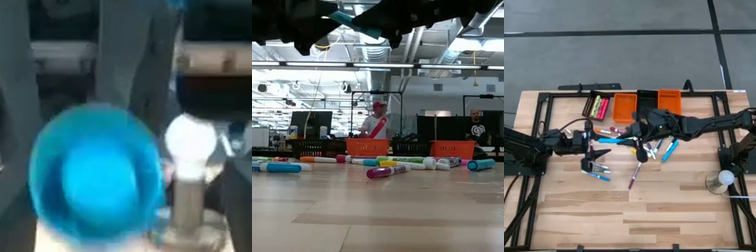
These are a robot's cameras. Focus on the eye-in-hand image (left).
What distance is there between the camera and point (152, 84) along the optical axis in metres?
0.189

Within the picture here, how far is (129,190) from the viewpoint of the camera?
93 mm

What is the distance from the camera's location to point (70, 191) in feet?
0.306

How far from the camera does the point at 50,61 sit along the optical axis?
0.198 meters

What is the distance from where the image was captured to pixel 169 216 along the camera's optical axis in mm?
613

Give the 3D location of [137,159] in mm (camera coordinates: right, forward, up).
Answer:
(2, 95, -6)

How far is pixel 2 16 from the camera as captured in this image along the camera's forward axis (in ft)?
0.559

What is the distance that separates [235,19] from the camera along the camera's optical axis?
0.203 m

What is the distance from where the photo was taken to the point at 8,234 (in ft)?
0.258

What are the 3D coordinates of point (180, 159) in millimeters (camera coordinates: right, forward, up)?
(60, 575, -38)

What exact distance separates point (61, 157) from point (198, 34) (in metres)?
0.130

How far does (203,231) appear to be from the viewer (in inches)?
23.23

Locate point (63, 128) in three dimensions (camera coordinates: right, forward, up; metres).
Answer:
(-0.012, 0.094, 0.000)
